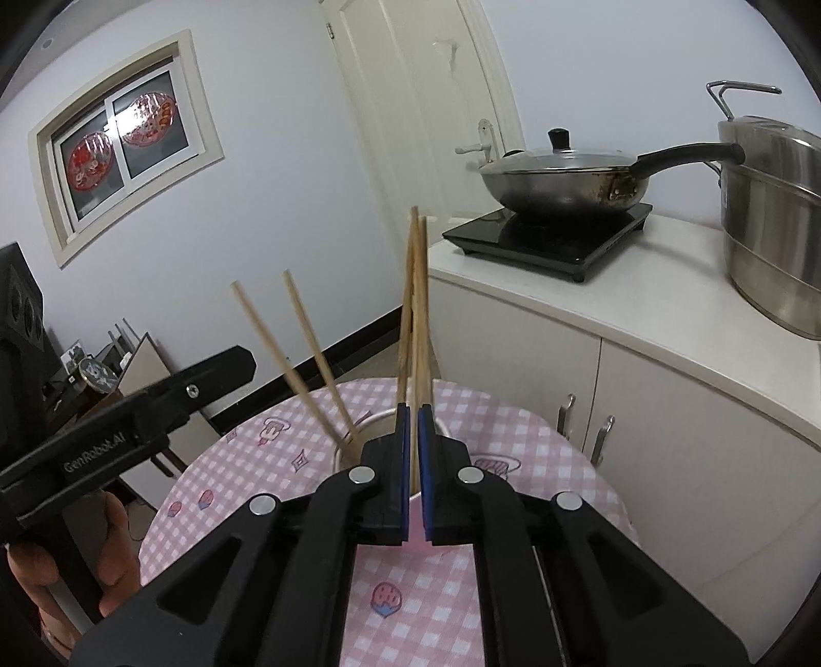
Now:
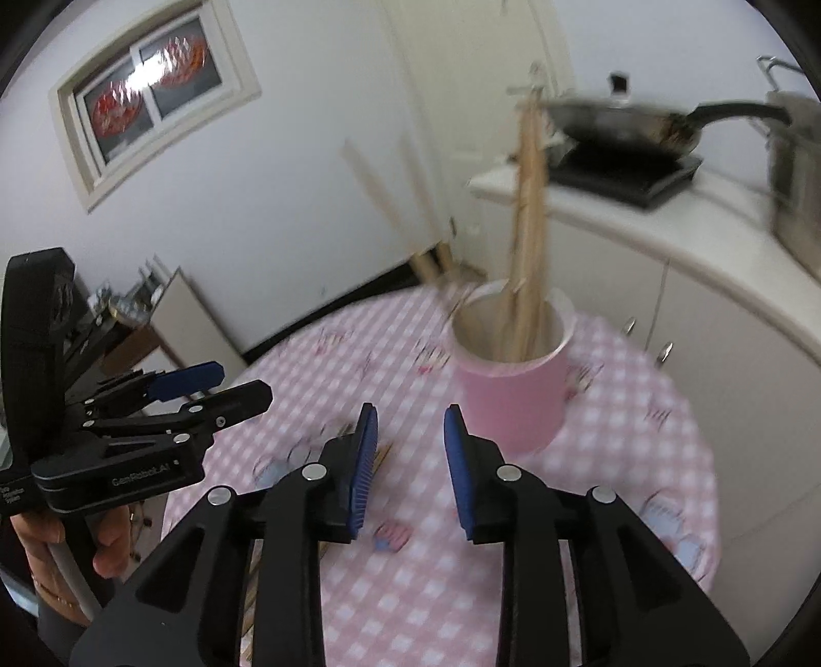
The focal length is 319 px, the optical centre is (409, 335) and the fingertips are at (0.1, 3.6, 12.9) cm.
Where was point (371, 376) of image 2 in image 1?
[303, 472]
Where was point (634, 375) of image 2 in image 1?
[555, 469]
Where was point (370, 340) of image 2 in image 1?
[305, 434]
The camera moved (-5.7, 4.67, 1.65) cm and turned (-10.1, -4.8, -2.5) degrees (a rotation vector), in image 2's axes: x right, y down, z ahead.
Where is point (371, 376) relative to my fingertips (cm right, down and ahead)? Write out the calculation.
Match in image 1: (303, 472)
Lens distortion: too large to triangulate
Estimated depth ≈ 33.8 cm
Right of the camera ≈ -4.0 cm
Down from the camera ≈ 4.5 cm
From the fingertips = (right, down, depth) - fingertips = (-4.0, 4.5, 33.8) - (0.1, 3.6, 12.9) = (-4.1, 0.9, 20.9) cm
Would closing now pinch that exact spot? no
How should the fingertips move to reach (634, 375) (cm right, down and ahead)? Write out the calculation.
Match in image 1: (555, 469)
Lens distortion: too large to triangulate
Estimated depth ≈ 23.7 cm
Right of the camera ≈ 20.7 cm
Down from the camera ≈ 3.7 cm
From the fingertips = (right, down, depth) - fingertips = (20.7, 3.7, 23.7) - (0.1, 3.6, 12.9) = (20.6, 0.1, 10.8) cm
Would closing now pinch that exact spot? no
